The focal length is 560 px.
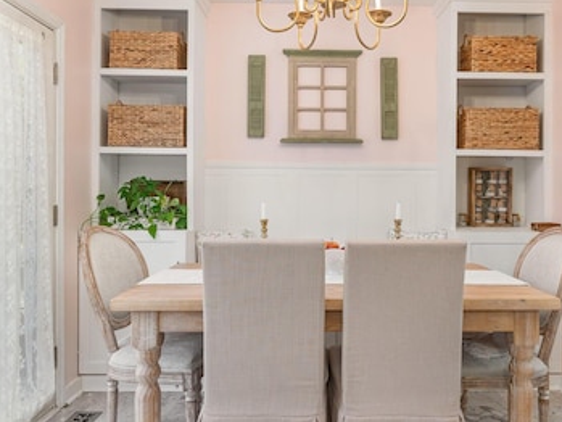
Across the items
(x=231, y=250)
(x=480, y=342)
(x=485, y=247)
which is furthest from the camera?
(x=485, y=247)

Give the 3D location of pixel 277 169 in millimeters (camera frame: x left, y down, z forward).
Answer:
(15, -291, 3896)

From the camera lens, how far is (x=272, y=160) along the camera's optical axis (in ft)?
12.9

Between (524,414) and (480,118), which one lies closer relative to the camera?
(524,414)

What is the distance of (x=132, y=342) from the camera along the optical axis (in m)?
2.13

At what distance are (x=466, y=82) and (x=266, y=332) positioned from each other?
101 inches

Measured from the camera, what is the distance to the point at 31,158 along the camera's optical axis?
283cm

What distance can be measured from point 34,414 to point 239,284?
1676 millimetres

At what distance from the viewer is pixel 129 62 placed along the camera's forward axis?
3.55 m

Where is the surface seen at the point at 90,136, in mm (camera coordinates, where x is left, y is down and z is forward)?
(1172, -473, 3566)

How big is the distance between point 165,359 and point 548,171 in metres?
2.59

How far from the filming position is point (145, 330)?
2.11m

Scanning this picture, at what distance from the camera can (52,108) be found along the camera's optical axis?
3.08m

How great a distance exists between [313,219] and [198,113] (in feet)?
3.47

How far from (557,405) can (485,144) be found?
1601 millimetres

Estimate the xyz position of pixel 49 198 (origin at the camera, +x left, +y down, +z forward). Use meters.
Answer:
(1.21, -0.07, 3.05)

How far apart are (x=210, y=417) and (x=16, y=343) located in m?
1.22

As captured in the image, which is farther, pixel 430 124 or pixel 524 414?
pixel 430 124

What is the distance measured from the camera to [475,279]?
2416 millimetres

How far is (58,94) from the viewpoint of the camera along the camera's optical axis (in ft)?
10.3

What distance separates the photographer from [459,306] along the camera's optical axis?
6.06 ft

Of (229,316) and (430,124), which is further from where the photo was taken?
(430,124)

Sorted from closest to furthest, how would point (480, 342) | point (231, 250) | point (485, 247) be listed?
point (231, 250) → point (480, 342) → point (485, 247)
